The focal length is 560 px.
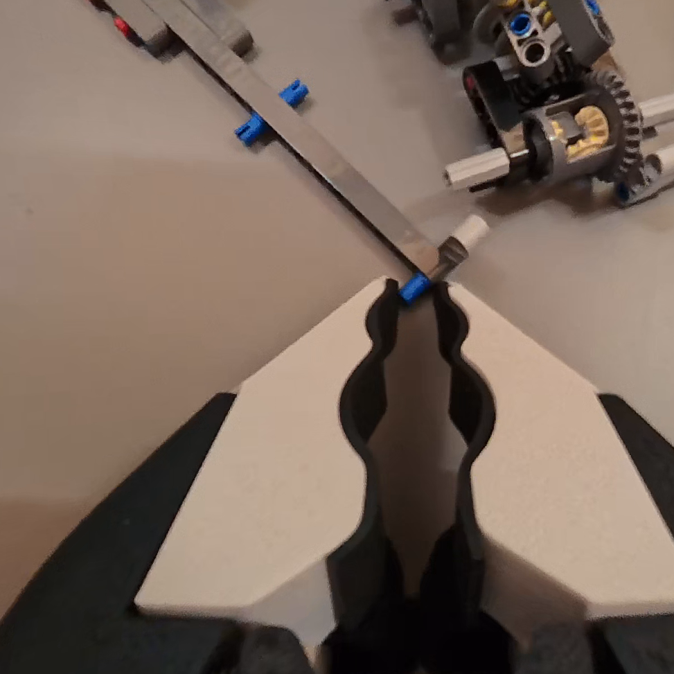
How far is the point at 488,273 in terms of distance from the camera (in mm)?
152

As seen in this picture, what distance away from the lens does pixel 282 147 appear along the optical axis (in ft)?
0.542

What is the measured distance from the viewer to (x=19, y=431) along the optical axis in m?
0.158

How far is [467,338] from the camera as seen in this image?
10.7 cm

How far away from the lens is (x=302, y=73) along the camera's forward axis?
16.9 cm

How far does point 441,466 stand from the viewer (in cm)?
14.3

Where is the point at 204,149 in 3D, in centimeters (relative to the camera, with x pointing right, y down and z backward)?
(-3.5, -5.3, -16.8)

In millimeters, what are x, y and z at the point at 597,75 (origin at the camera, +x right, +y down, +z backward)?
(69, -68, -137)

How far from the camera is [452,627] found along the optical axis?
13.5cm

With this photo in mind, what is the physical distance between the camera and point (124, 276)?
16.3 centimetres

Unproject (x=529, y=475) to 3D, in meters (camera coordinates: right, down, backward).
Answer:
(0.028, 0.020, -0.075)

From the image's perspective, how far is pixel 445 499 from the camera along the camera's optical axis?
0.142m
